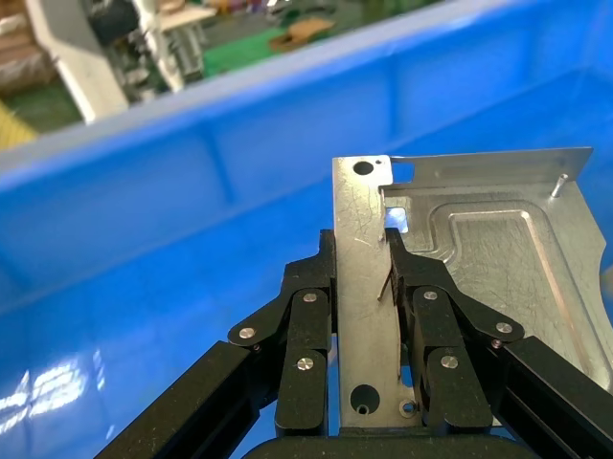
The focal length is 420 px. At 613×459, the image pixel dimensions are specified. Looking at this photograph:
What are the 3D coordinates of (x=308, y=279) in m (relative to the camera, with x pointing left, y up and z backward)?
(-0.001, -0.016, -0.133)

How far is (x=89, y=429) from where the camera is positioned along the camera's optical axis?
19.9cm

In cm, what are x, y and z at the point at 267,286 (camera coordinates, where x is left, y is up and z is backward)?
(2.2, -3.2, -23.8)

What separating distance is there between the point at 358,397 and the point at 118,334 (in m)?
0.159

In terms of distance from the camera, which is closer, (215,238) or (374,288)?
(374,288)

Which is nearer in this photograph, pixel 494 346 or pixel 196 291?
pixel 494 346

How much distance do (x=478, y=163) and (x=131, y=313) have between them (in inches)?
7.96

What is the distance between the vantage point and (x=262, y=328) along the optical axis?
4.37 inches

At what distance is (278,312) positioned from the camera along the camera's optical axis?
118mm

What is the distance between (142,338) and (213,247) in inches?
2.60

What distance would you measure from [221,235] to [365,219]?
0.127 meters

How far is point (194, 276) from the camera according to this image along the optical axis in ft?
0.819

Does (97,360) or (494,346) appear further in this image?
(97,360)

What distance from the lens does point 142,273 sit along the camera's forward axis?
256 millimetres

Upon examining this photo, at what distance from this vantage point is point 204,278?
24.7 cm

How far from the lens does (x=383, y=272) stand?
0.498 ft

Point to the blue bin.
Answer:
(116, 240)

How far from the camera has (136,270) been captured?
0.258 meters
